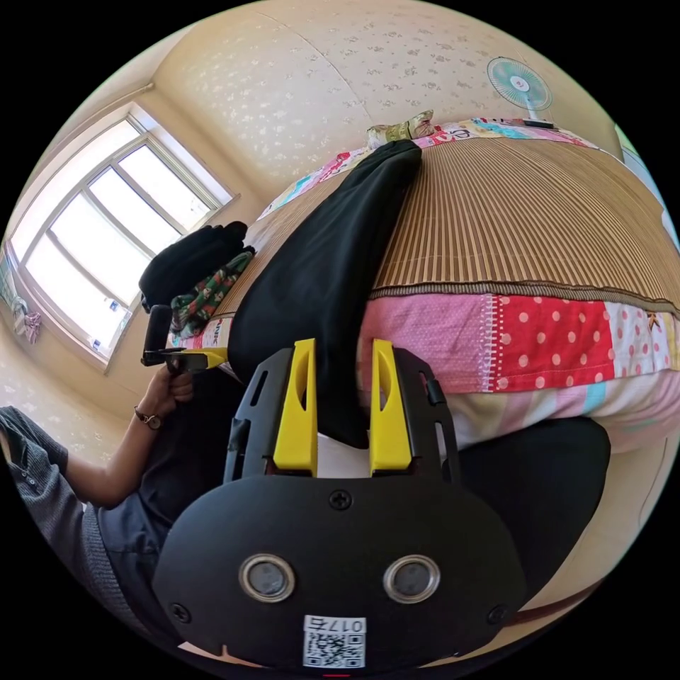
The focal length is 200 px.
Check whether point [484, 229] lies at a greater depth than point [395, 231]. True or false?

False.

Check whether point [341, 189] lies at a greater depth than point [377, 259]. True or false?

True.

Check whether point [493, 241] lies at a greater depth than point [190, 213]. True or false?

False.

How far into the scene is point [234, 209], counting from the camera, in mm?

Looks like 1744 mm.

